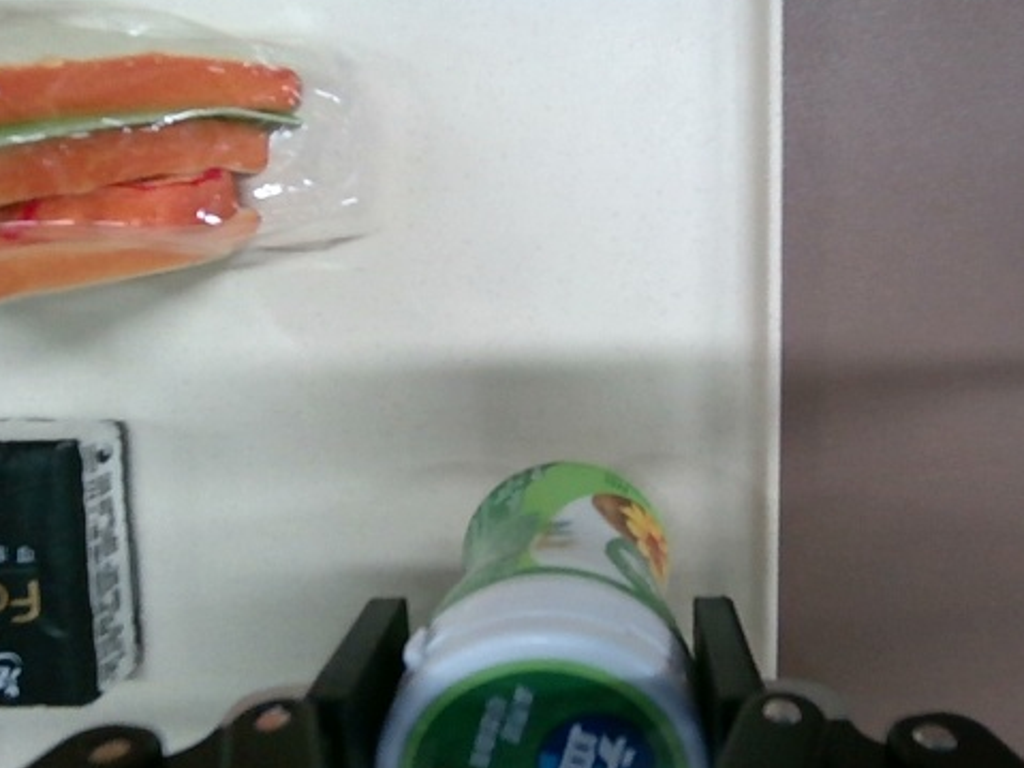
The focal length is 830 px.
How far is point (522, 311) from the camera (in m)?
0.22
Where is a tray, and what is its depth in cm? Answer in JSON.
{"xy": [556, 259], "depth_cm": 22.2}
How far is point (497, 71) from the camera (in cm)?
21.7
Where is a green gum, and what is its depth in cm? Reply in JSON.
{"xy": [550, 655], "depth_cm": 12.7}
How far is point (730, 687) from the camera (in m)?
0.12
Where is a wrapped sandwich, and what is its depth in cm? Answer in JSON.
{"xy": [107, 174], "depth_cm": 17.6}
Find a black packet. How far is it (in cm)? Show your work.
Position in the image: (11, 563)
Opposite edges: (27, 420), (27, 704)
Size in pixels = 704 − 420 = 284 px
Physical size ≈ 7.5 cm
Distance from the camera = focal length × physical size / size in pixels = 830 × 7.5 / 284 = 21.9 cm
